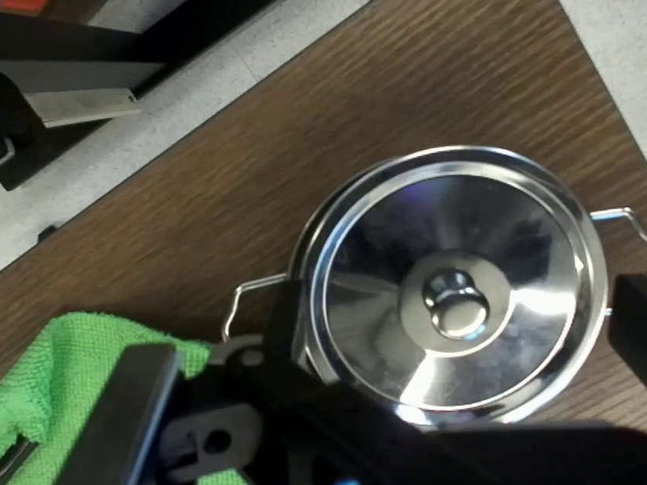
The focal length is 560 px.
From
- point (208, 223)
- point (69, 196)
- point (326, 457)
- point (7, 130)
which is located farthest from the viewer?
point (69, 196)

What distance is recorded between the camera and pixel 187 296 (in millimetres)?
226

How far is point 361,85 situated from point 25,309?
15.8cm

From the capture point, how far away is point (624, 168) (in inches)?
7.80

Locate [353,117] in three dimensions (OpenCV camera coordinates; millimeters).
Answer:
(11, -45, 202)

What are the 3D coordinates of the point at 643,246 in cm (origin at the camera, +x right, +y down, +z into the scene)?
(12.0, 0.2, 20.4)

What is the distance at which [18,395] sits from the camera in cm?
22.8

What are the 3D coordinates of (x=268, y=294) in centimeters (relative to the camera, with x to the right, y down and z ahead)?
(-2.1, 2.0, 22.3)

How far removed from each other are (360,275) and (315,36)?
755 millimetres

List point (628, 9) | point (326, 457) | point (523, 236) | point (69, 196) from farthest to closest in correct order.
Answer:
point (69, 196) → point (628, 9) → point (523, 236) → point (326, 457)

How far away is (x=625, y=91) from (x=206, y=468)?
35.97 inches

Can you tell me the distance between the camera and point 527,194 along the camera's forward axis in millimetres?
172

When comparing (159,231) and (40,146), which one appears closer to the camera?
(159,231)

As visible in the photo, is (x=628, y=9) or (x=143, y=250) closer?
(x=143, y=250)

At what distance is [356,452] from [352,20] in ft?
0.51

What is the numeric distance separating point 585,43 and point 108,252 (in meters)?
0.83

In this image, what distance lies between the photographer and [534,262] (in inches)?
6.99

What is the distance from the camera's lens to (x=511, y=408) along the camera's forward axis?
0.19 m

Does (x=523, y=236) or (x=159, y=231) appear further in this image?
(x=159, y=231)

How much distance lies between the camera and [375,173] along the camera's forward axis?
17.5 cm

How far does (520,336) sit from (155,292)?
0.452ft

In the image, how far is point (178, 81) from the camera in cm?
90.0

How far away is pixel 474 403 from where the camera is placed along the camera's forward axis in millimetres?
188
